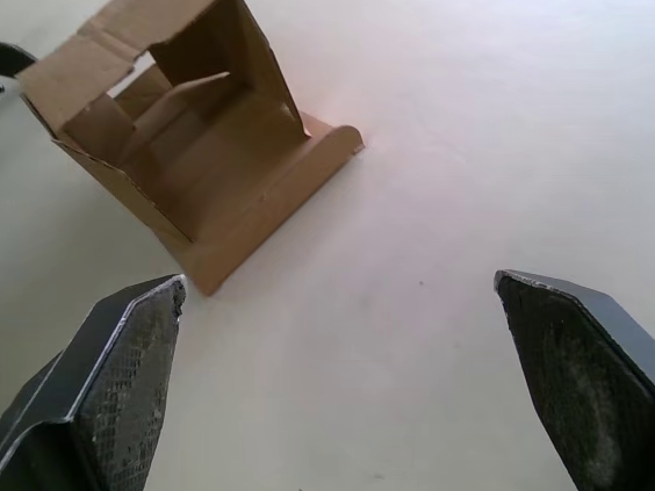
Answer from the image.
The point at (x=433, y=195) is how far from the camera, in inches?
7.0 in
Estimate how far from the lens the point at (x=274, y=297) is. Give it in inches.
7.1 in
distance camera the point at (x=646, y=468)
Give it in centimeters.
6.0 cm
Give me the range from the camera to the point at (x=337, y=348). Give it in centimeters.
15.8 cm
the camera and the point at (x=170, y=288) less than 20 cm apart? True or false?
True
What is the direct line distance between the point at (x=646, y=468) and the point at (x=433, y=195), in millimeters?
127 mm
